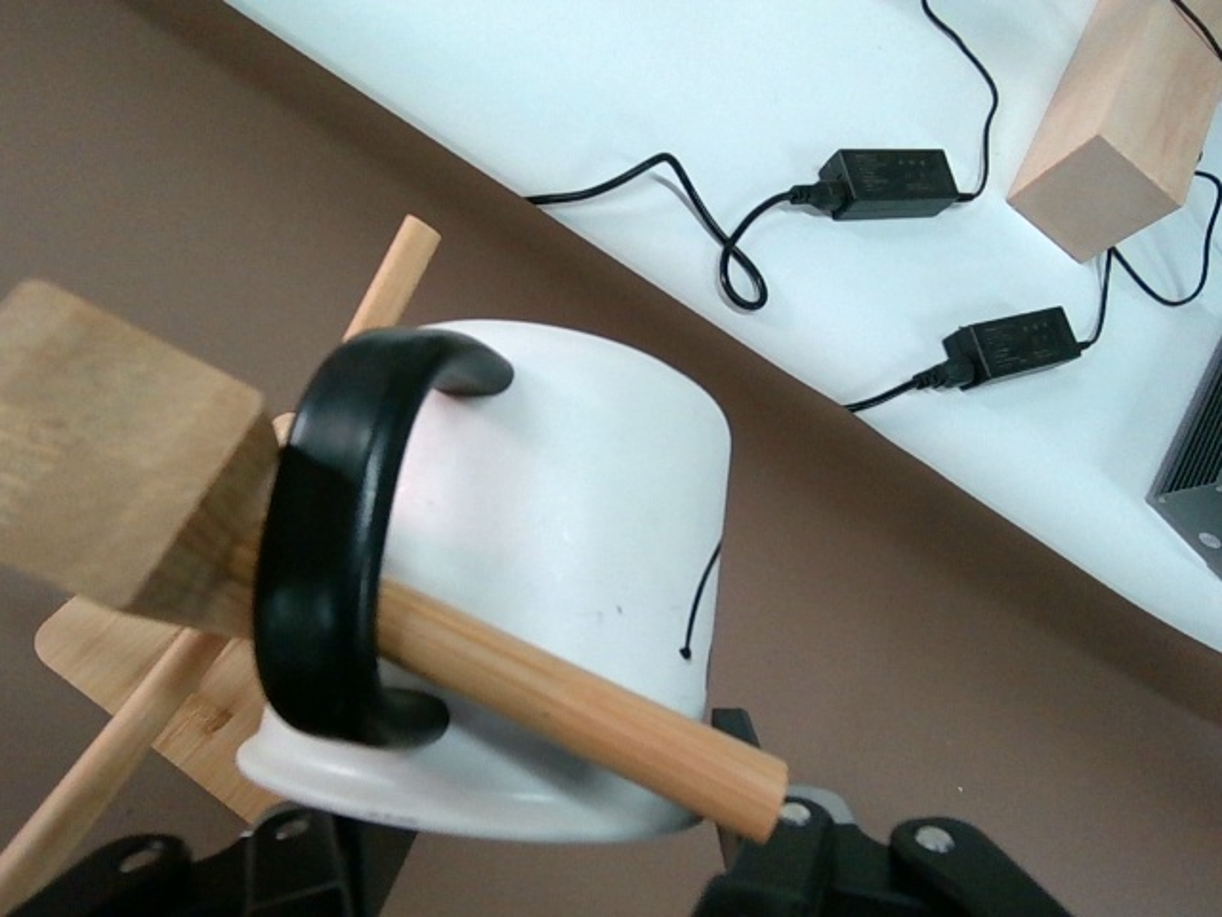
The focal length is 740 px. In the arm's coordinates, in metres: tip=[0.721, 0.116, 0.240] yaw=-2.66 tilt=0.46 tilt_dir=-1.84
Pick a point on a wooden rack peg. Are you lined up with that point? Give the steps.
Wooden rack peg: pixel (573, 709)
Spot straight below the gripper: (570, 746)
Gap right in the image: about -0.020 m
Gap up in the image: about 0.014 m
Image right, in the arm's axes = (cos(yaw), sin(yaw)) = (cos(-2.66), sin(-2.66)) = (-0.886, -0.463)
Image up, in the arm's axes = (-sin(yaw), cos(yaw)) = (0.463, -0.886)
Move = gap right * image right + gap up * image up = -0.020 * (-0.886, -0.463) + 0.014 * (0.463, -0.886) = (0.024, -0.003) m
New position = tip + move = (0.721, 0.116) + (0.024, -0.003) = (0.745, 0.113) m
Length of the move = sqrt(0.024^2 + (-0.003)^2) = 0.024 m
Lined up (within 0.02 m)? 0.024 >= 0.02, so no
